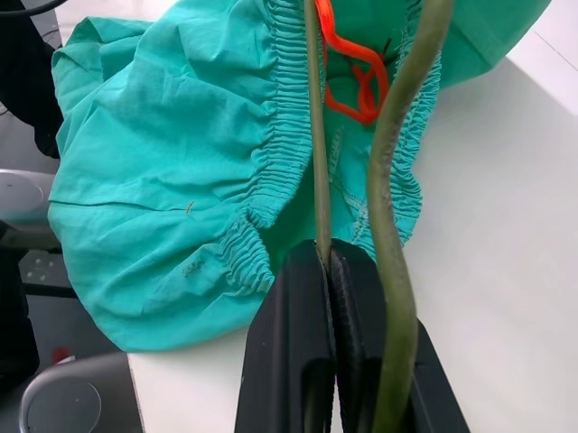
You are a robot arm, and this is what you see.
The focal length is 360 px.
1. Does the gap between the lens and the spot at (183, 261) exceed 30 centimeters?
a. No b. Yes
a. No
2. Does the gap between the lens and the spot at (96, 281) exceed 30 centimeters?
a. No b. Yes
a. No
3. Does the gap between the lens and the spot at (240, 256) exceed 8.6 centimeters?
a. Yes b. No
a. Yes
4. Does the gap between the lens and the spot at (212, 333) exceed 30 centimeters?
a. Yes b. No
b. No
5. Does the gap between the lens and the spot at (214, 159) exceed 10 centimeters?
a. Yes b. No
a. Yes
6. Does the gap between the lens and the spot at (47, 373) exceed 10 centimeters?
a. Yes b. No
a. Yes
